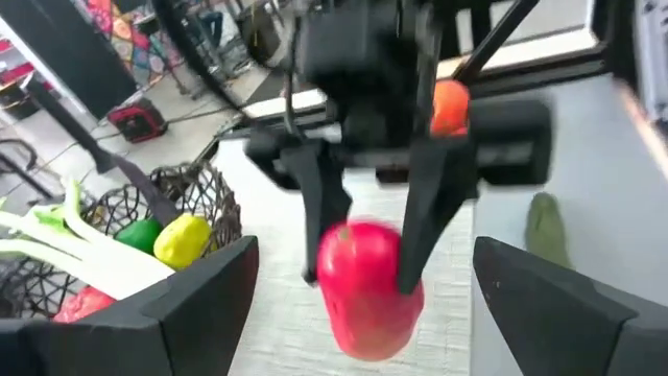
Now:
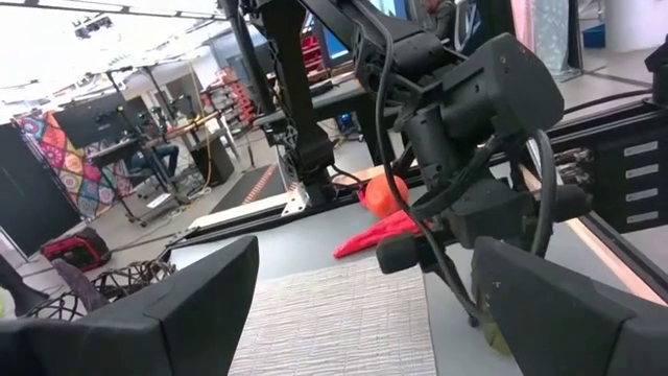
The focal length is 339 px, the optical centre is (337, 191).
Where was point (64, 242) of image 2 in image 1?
[125, 111]
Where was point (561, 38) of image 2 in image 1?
out of view
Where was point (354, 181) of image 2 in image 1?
hidden
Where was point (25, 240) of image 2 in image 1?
[93, 105]
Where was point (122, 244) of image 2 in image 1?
[177, 116]
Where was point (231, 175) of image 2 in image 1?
[277, 50]
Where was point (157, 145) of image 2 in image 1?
[200, 11]
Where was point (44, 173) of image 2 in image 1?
[96, 38]
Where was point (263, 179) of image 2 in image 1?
hidden
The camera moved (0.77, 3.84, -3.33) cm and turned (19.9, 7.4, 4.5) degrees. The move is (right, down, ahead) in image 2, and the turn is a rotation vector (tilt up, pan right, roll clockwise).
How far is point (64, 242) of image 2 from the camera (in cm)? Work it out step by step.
Same point in image 1: (125, 111)
Lens distortion: small
Corrected for the turn = (125, 111) rotated by (-19.9, -7.4, -4.5) degrees = (60, 249)
Parallax in y = 249 - 242 = 7 px, too small to triangulate
Estimated depth ≈ 323.0 cm
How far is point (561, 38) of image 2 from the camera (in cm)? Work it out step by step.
Same point in image 1: out of view, so can't triangulate
Estimated depth ≈ 326.6 cm
